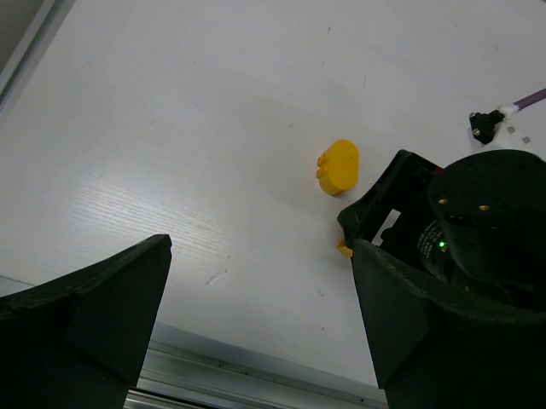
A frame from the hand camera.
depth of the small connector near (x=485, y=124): 27cm
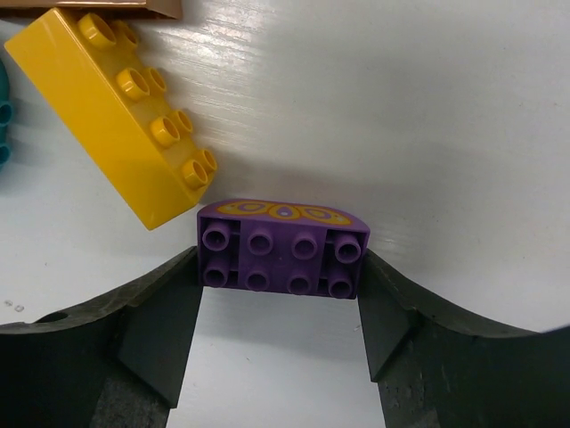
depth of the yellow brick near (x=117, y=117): 10cm
